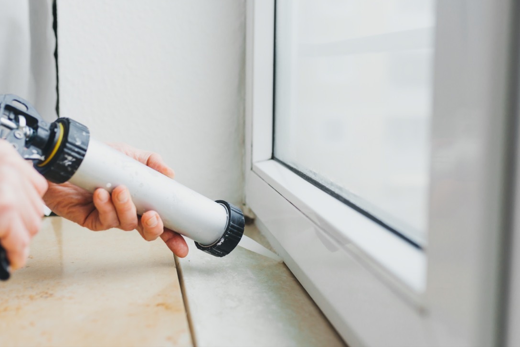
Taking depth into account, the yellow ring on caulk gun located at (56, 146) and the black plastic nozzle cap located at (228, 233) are 0.236 meters apart.
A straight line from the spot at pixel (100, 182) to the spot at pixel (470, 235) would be 0.392 meters long.
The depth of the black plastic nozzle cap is 0.795 meters.
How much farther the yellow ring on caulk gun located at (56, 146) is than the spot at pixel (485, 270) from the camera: 0.183 meters.
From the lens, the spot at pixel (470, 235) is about 0.490 meters away.
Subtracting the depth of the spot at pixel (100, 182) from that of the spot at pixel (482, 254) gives -0.231 meters.
